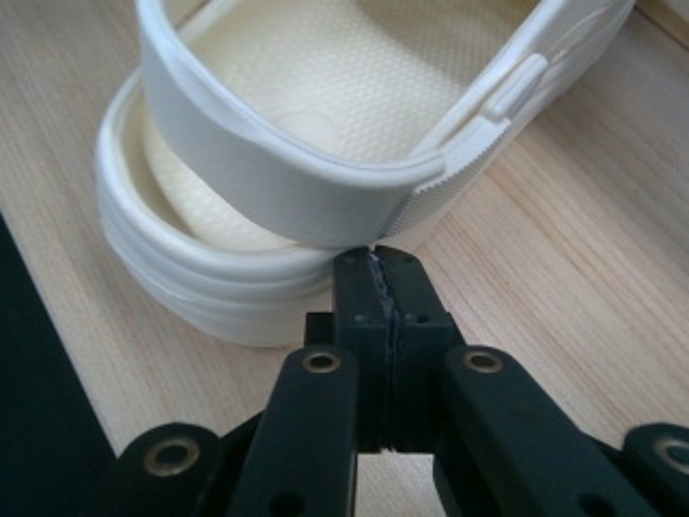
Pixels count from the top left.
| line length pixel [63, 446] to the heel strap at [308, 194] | 15.2 centimeters |
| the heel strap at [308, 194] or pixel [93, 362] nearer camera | The heel strap at [308, 194] |
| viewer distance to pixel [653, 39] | 23.3 centimeters |
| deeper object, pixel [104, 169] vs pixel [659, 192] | Pixel [659, 192] |
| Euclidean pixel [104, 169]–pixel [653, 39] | 25.7 centimeters |
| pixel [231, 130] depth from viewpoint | 8.9 centimeters |
